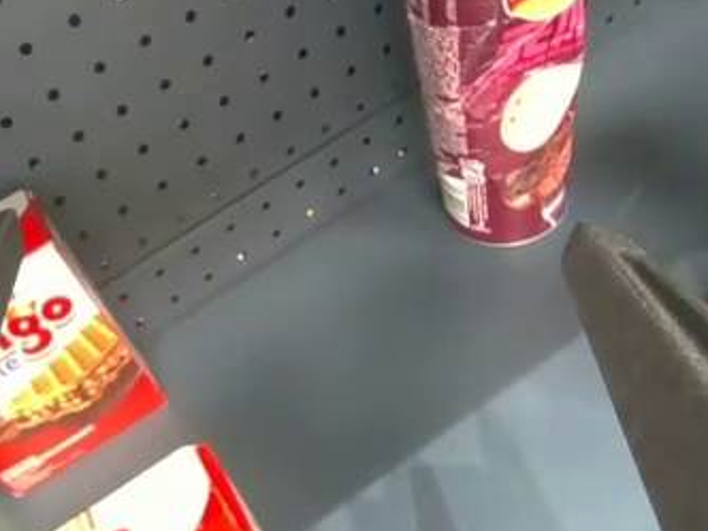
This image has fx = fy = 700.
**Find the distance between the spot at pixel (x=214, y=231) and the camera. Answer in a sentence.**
Along the camera's viewing axis, the spot at pixel (x=214, y=231) is 39.9 centimeters out.

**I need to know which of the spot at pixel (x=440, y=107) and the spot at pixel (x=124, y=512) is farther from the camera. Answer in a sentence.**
For the spot at pixel (x=440, y=107) versus the spot at pixel (x=124, y=512), the deeper object is the spot at pixel (x=440, y=107).

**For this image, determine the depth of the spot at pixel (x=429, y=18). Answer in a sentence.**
Looking through the camera, the spot at pixel (x=429, y=18) is about 31.4 centimeters away.

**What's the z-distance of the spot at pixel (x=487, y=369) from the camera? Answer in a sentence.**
The photo places the spot at pixel (x=487, y=369) at a depth of 35.6 centimeters.

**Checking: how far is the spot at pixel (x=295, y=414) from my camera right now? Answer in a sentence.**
Looking through the camera, the spot at pixel (x=295, y=414) is about 35.7 centimeters away.

